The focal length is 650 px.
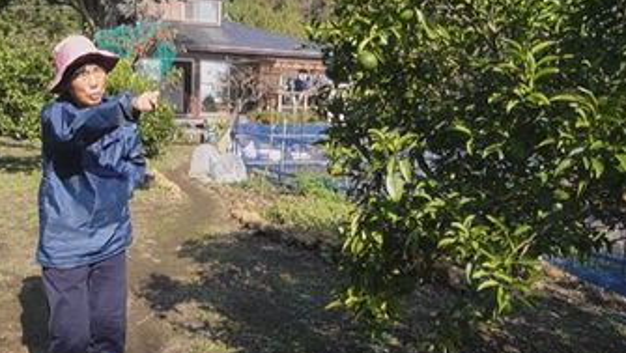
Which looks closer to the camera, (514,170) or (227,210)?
(514,170)

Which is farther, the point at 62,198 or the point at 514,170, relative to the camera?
the point at 62,198

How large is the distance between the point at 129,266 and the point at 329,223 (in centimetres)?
325

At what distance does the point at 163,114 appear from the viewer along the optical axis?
1318 cm

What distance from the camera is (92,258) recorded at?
3.09 meters

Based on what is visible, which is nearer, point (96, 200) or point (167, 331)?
point (96, 200)

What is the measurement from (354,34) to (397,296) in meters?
1.21

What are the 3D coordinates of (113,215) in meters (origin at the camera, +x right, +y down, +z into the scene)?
(-0.99, 0.19, 3.15)

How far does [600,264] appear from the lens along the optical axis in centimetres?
787

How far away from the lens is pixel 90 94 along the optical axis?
296cm

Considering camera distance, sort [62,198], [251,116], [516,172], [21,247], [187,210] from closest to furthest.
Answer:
[516,172] < [62,198] < [21,247] < [187,210] < [251,116]

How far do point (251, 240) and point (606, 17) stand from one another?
21.1 ft

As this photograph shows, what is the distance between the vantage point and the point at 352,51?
9.37 ft

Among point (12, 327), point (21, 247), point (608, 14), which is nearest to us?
point (608, 14)

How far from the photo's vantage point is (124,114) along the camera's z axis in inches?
113

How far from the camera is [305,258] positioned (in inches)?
291

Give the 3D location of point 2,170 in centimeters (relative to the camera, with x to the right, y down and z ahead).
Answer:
(-568, -10, 1154)

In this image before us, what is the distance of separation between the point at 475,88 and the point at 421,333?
302 centimetres

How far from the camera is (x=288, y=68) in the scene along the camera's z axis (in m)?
28.4

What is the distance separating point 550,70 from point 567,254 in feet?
2.80

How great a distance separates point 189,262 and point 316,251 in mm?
1542

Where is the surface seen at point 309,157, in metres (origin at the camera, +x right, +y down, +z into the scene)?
(-0.13, -0.44, 15.28)

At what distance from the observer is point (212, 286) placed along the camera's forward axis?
6.12m
